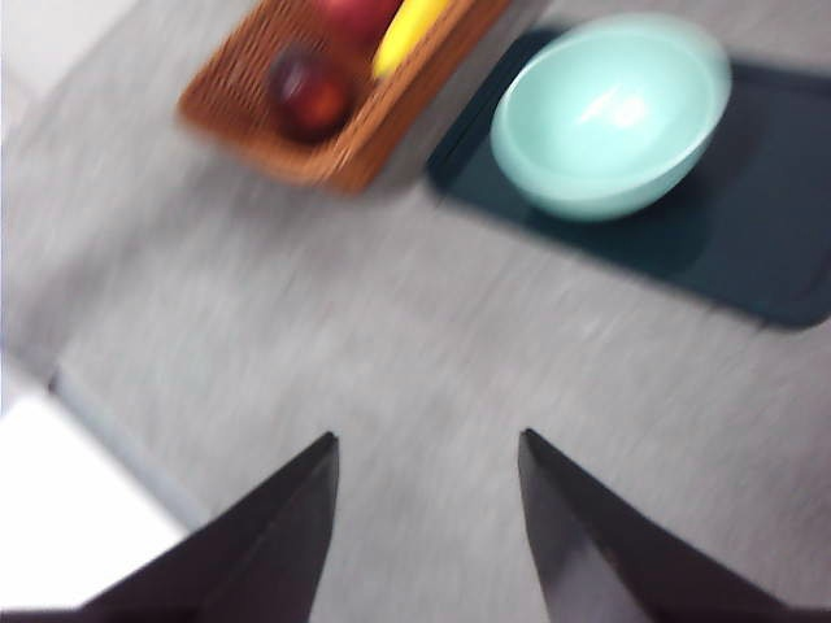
Q: Tell me the along-axis distance from the gripper's tips to the dark red fruit seen at [309, 91]. Answer in a sentence.
A: Along the gripper's pointing direction, the dark red fruit seen at [309, 91] lies ahead of the fingertips by 14.2 in.
Q: The dark tray seen at [740, 234]: how far in front of the fingers, along the direction the hand points? Answer in a sentence.
A: Counting only the direction the gripper points, the dark tray seen at [740, 234] is ahead of the jaw tips by 8.4 in.
Q: The pale green bowl seen at [613, 110]: does the gripper go up or down in its camera picture to point straight at it? Answer in a sentence.
A: To face the pale green bowl seen at [613, 110] head-on, the arm should shift in its camera frame up.
Q: Which way should the end effector shift to line up with the pale green bowl seen at [613, 110], left or right? Answer in a sentence.
A: Relative to my fingers, the pale green bowl seen at [613, 110] is on my right.
